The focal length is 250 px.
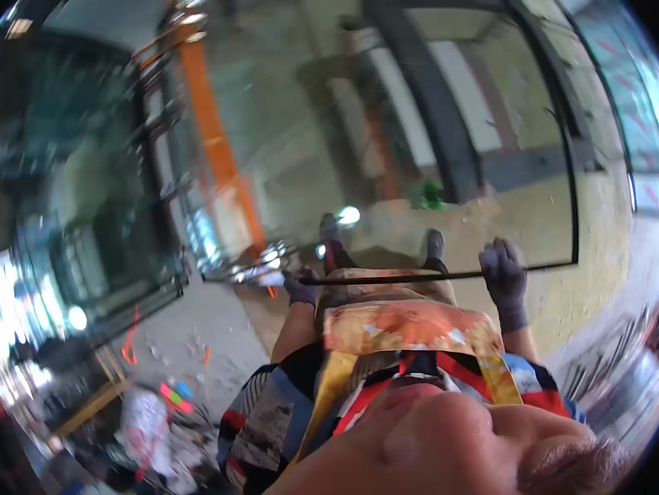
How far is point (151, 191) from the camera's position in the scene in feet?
3.545

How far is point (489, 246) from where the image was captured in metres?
0.440

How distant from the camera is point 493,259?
42.7cm

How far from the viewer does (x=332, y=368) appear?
209 mm

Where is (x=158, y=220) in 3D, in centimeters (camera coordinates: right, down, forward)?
(-93.2, -14.7, 115.4)

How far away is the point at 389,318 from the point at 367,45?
99.6 centimetres

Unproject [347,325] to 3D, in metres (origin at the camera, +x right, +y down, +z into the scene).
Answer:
(0.019, 0.081, 0.255)

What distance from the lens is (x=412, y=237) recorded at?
121.9cm

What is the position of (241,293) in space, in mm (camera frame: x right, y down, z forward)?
(-486, 260, 1338)

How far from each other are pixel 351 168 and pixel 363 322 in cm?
110.8

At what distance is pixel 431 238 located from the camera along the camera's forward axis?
1.161 m

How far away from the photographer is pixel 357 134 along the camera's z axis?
1189 mm

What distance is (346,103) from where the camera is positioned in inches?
44.91

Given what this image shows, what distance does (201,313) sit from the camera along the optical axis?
4.438 ft

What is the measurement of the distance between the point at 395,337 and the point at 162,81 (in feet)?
5.114

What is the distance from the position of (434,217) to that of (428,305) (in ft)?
3.448
